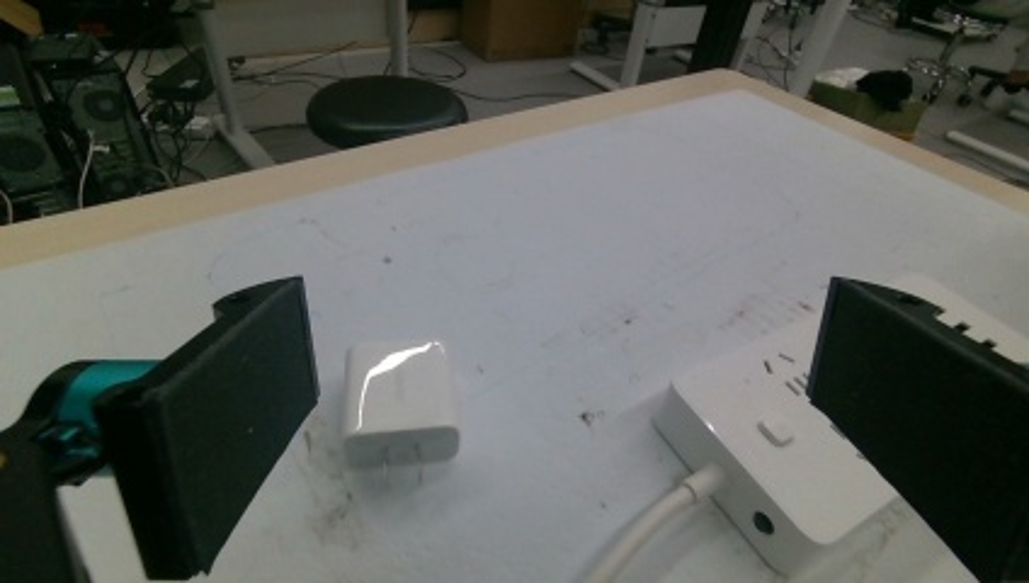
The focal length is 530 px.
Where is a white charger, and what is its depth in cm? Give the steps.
Position in the image: (401, 411)
Endpoints: (397, 344), (401, 463)
Apparent span = sqrt((401 - 397)^2 + (463 - 344)^2) = 119 px
True span: about 5.1 cm
Distance from the camera = focal length * true span / apparent span = 530 * 5.1 / 119 = 22.7 cm
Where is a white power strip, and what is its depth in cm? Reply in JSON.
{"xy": [738, 419], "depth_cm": 22.7}
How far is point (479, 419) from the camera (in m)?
0.248
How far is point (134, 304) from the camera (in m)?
0.276
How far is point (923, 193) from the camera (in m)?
0.481
